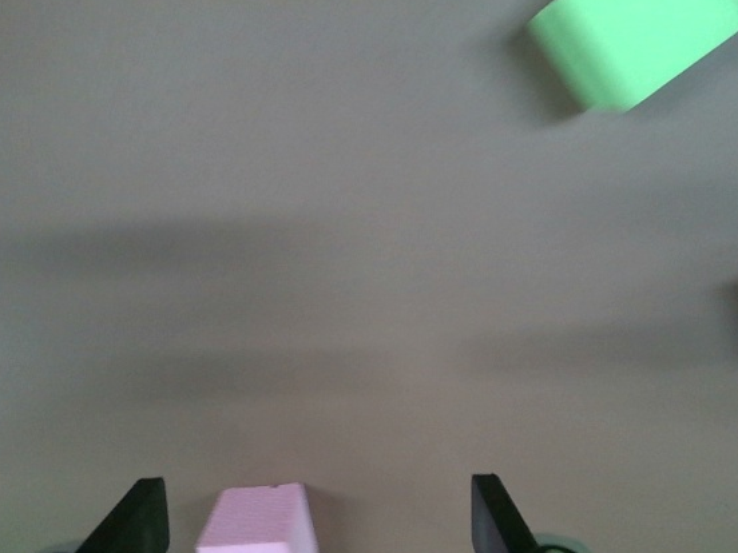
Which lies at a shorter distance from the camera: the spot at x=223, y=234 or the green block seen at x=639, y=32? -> I'd say the green block seen at x=639, y=32.
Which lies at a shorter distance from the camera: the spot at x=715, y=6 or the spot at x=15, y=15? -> I'd say the spot at x=715, y=6.
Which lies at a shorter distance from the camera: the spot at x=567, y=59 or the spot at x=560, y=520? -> I'd say the spot at x=567, y=59.
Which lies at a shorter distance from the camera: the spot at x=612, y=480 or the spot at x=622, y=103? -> I'd say the spot at x=622, y=103.
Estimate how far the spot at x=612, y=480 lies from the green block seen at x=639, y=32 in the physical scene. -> That's roughly 28.4 centimeters.
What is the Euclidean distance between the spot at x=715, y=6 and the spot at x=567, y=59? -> Straight line: 6.0 centimeters.
